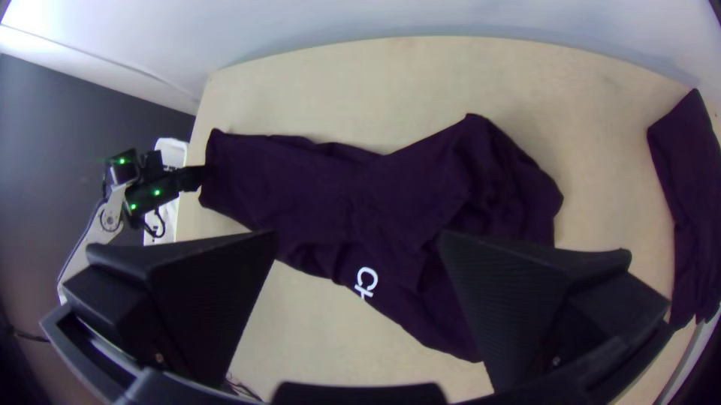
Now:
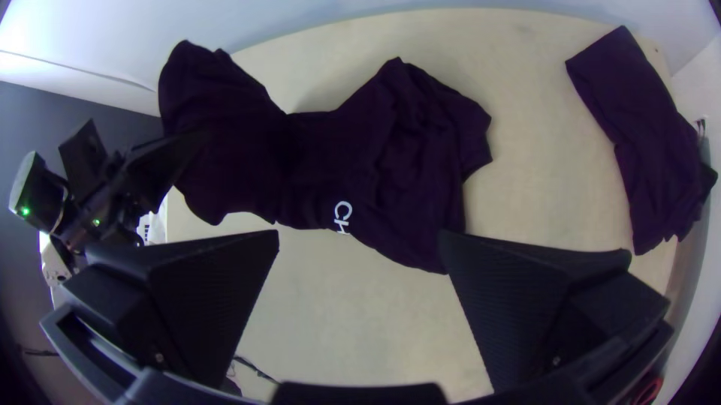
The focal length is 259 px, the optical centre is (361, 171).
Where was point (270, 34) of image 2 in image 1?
[312, 41]
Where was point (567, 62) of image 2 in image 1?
[648, 129]
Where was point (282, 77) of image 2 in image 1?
[324, 97]
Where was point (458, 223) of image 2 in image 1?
hidden
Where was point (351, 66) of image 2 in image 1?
[414, 98]
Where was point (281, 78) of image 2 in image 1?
[323, 98]
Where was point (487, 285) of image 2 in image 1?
on the gripper
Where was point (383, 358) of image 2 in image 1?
out of view
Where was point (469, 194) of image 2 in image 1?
hidden
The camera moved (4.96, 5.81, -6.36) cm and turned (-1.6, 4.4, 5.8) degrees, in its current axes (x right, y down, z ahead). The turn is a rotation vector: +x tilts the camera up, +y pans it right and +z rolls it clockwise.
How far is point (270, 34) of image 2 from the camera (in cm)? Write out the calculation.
Same point in image 1: (312, 41)
Lens distortion: too large to triangulate
Depth by eye: about 50.2 cm
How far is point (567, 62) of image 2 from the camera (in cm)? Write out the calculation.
Same point in image 1: (648, 129)
Lens distortion: too large to triangulate
Depth by eye: about 23.9 cm
